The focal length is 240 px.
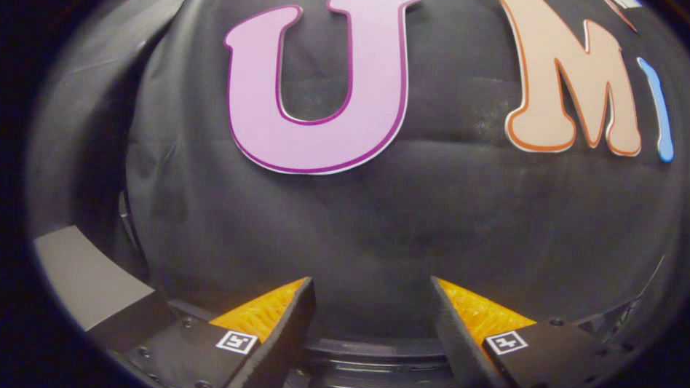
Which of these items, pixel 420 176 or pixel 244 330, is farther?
pixel 420 176

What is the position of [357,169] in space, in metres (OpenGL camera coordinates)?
(0.014, 0.033, -0.272)

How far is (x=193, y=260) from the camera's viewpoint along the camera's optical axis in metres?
0.428

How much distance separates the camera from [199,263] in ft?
1.388

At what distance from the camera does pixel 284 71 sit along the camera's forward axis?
0.266m

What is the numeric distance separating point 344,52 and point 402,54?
0.069 metres

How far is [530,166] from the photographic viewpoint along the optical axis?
210 millimetres

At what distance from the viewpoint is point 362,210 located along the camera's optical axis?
11.36 inches

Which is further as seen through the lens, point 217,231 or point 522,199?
point 217,231

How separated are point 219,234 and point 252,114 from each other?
0.244 m

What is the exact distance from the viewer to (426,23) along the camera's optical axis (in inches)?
7.55

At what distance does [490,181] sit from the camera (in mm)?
230

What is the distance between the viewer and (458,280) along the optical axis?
0.280 meters

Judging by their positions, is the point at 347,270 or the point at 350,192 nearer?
the point at 350,192

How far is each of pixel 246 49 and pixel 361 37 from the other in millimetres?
185

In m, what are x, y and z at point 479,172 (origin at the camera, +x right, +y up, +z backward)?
(0.146, 0.027, -0.231)

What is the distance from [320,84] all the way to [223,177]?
8.92 inches
